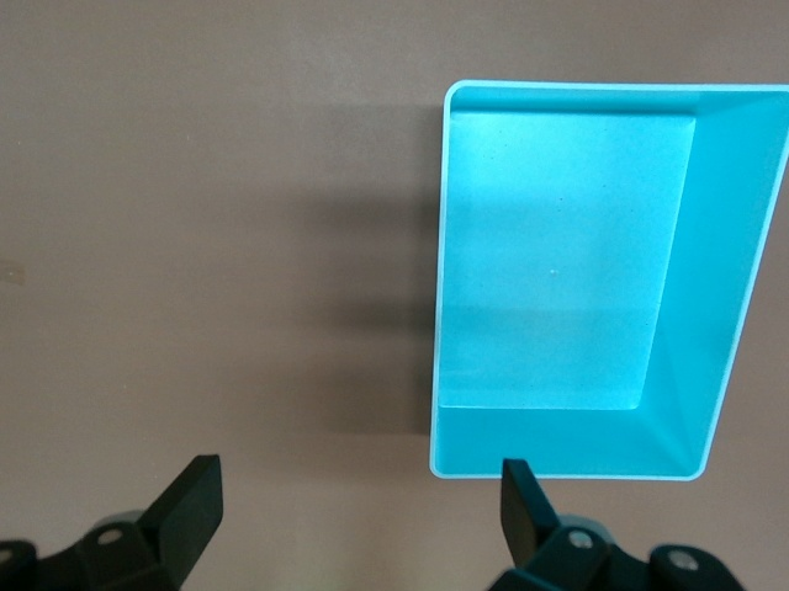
* **the blue box @ (x=727, y=283) depth from viewpoint:** 38 centimeters
* **the blue box @ (x=727, y=283) alignment move from the tool axis:** 28 centimeters to the right / 5 centimeters up
